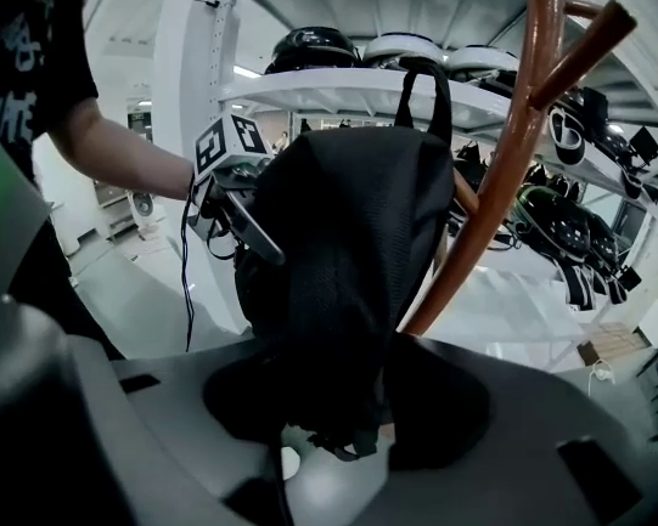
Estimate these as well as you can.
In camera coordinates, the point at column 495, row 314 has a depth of 71.2 centimetres.
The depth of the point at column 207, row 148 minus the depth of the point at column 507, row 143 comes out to 8.3 centimetres.
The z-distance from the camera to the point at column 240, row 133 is 17.7 centimetres.
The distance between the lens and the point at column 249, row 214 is 19.2 centimetres.
